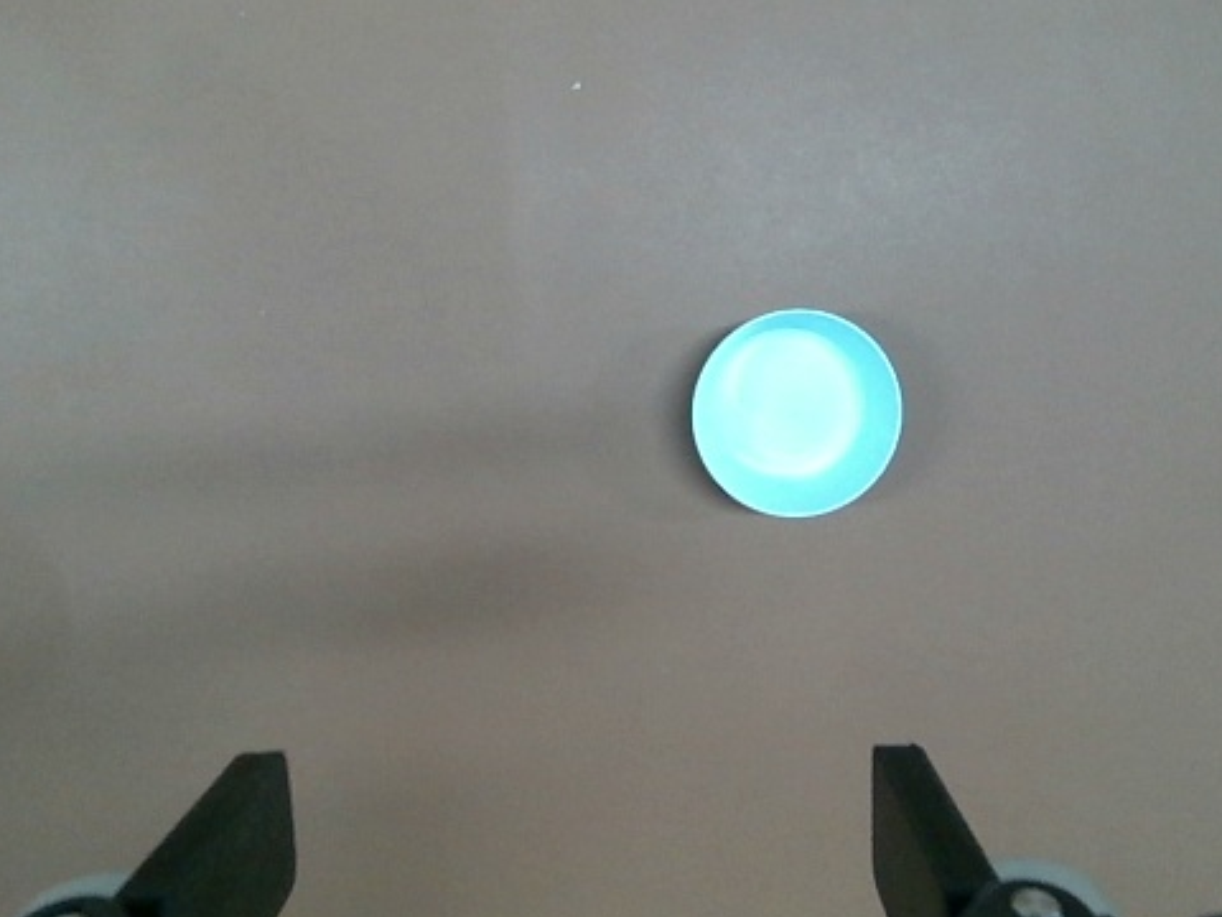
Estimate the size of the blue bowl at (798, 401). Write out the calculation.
Physical size ≈ 12.3 cm
Edges: (798, 309), (798, 515)
Apparent size = 515 - 309 = 206 px
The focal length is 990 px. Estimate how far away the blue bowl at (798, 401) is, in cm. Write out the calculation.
Distance = focal length * physical size / apparent size = 990 * 12.3 / 206 = 59.1 cm
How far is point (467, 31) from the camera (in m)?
0.577
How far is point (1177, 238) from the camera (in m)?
0.593
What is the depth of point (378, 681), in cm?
62.7
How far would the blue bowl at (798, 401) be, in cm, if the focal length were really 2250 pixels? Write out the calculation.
Distance = focal length * physical size / apparent size = 2250 * 12.3 / 206 = 134.3 cm
